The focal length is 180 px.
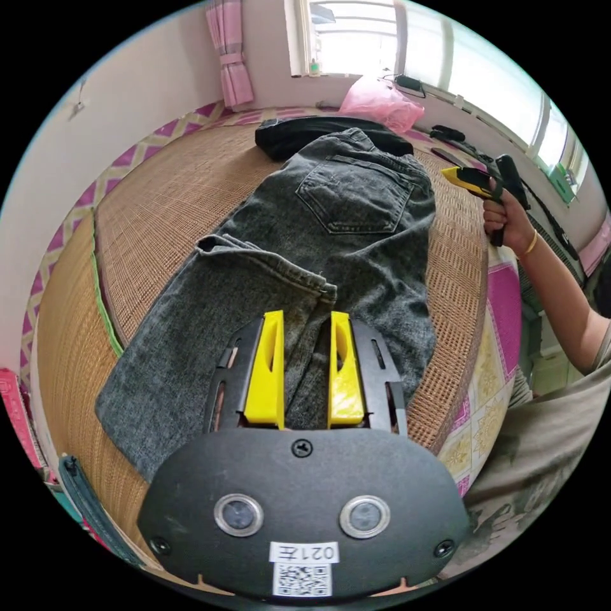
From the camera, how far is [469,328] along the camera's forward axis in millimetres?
225

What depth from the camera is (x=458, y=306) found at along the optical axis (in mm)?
236

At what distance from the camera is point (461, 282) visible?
0.831 ft

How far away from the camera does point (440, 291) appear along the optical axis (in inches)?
9.76

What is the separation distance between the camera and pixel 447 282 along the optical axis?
254 mm
